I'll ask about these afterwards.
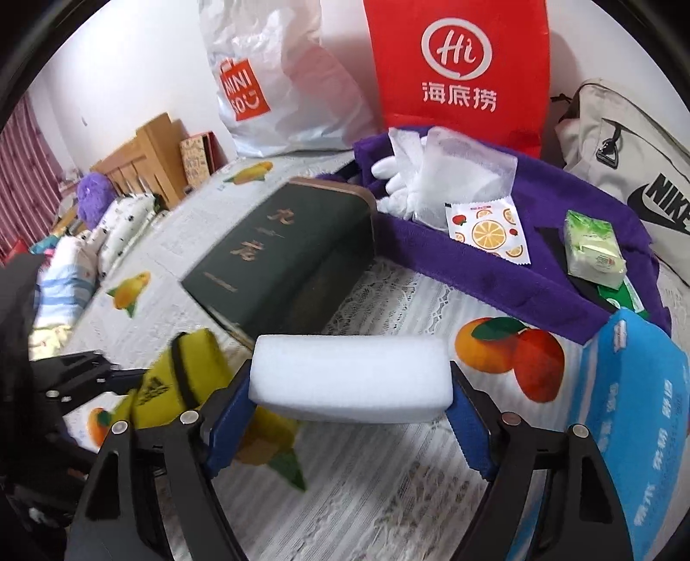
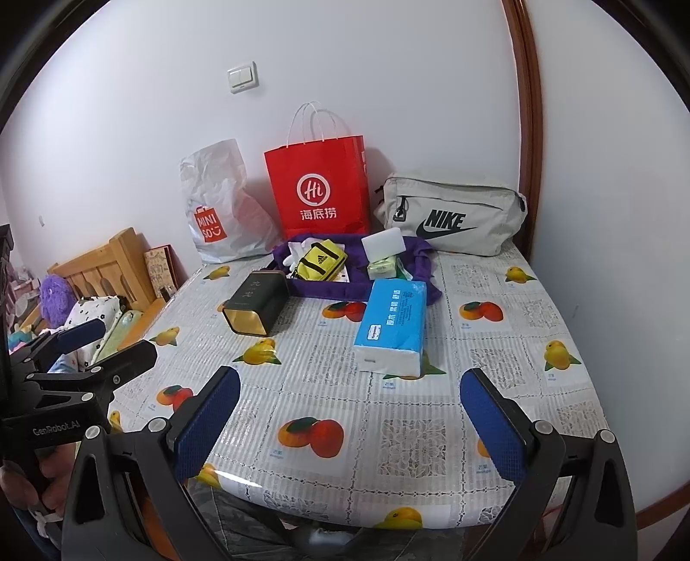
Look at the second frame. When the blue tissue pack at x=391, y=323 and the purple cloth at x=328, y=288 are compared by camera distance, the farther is the purple cloth.
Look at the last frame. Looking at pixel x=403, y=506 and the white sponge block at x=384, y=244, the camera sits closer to pixel x=403, y=506.
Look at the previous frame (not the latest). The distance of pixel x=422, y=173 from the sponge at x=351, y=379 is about 19cm.
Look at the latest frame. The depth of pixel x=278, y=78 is 54cm.
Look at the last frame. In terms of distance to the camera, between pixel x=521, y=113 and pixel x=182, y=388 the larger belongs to pixel x=521, y=113.
